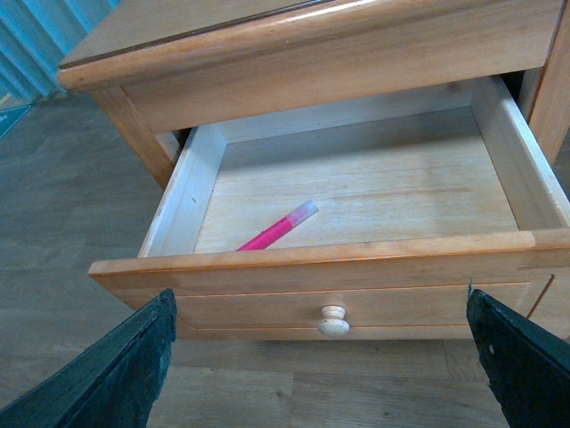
<question>Range to the wooden drawer near x=356, y=299?
(A) 14 centimeters
(B) 51 centimeters
(C) 27 centimeters
(D) 97 centimeters</question>
<answer>(C)</answer>
<question>From where this photo was taken, how far away is the pink marker near x=277, y=226?
(A) 39 centimeters
(B) 57 centimeters</question>
<answer>(A)</answer>
<question>distance camera pixel x=111, y=413
(A) 7 centimeters
(B) 3 centimeters
(C) 2 centimeters
(D) 1 centimeter</question>
<answer>(A)</answer>
